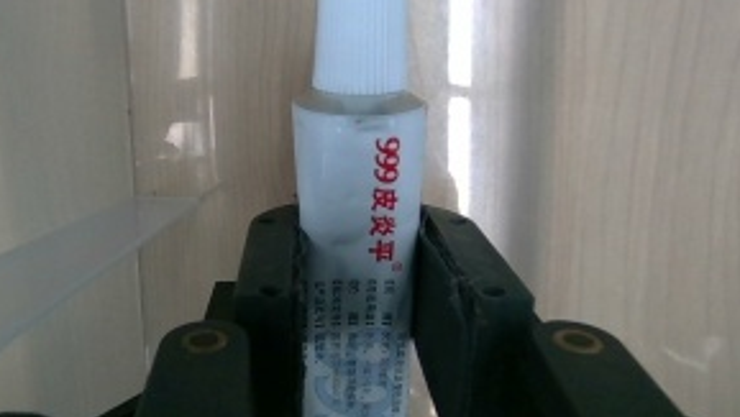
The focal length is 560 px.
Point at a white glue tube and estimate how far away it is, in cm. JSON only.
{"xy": [359, 118], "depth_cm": 8.4}
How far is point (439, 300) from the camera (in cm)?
8.5
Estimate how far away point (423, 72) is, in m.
0.124
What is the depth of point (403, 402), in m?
0.097
